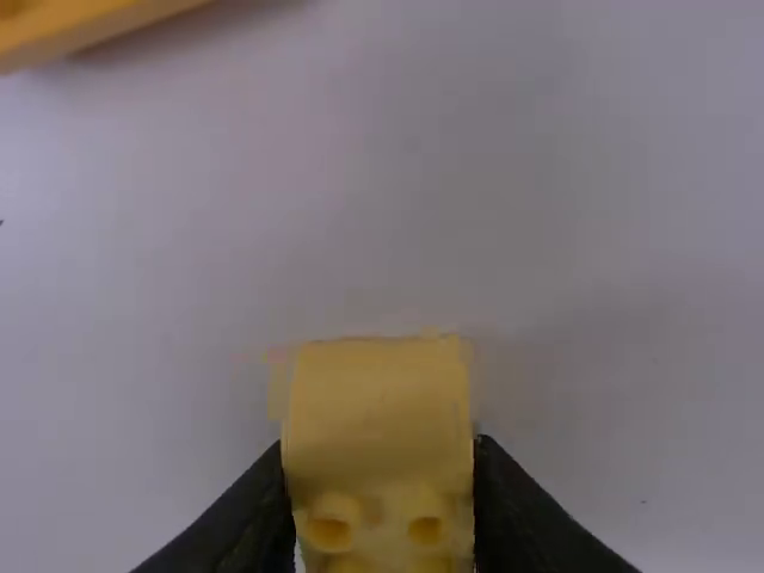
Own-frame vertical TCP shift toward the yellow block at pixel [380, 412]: Up.
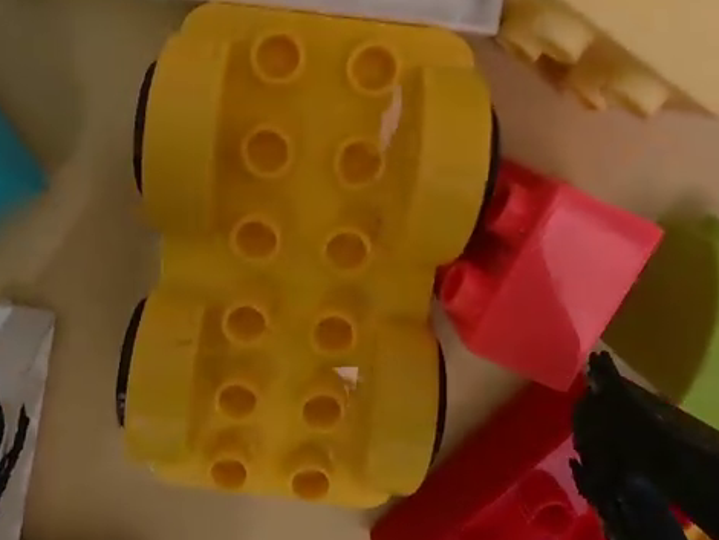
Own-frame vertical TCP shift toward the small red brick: Up.
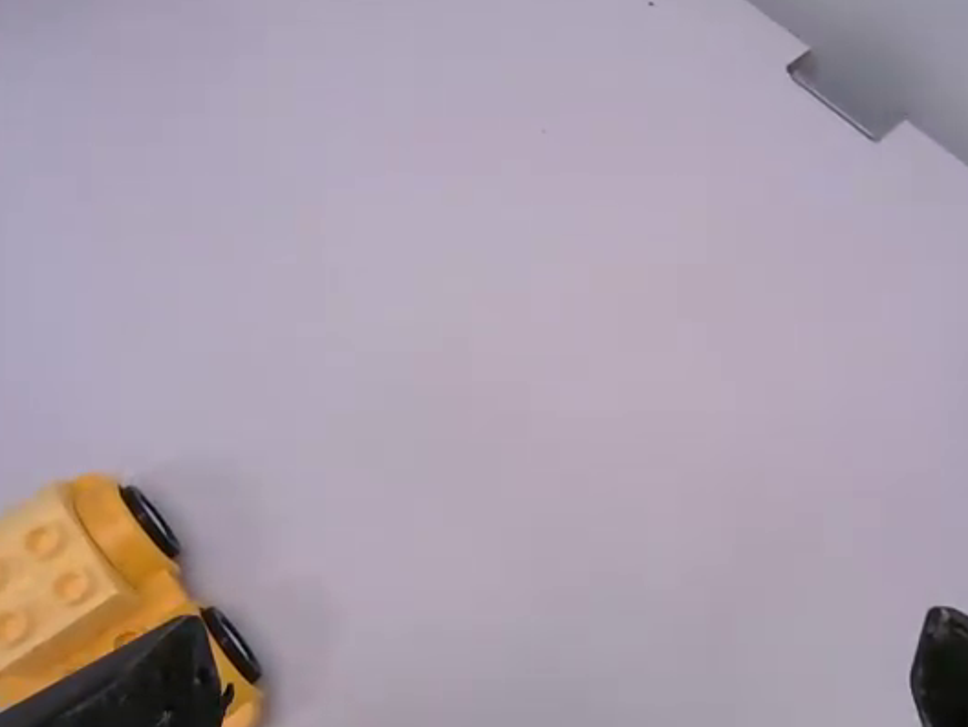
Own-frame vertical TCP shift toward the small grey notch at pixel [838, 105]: Up.
